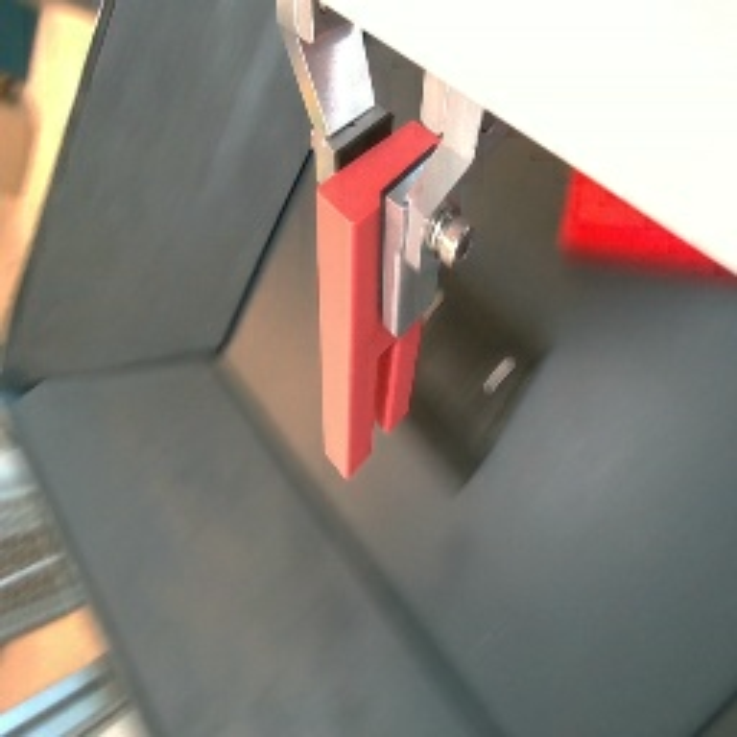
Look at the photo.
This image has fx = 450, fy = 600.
Between the point at (211, 240) and the point at (695, 326), the one closer to the camera is the point at (695, 326).
A string stretched from the point at (695, 326) to the point at (672, 467) would measure 7.9 centimetres.
Of the point at (672, 467) and the point at (349, 508), the lower depth value goes to the point at (672, 467).
Between the point at (286, 703) and the point at (174, 139), the one that lies farther from the camera is the point at (174, 139).
The distance between the lens and the point at (703, 597) is 32.0 centimetres.
The estimated distance from the point at (703, 597) to the point at (349, 508) is 29.2 centimetres.
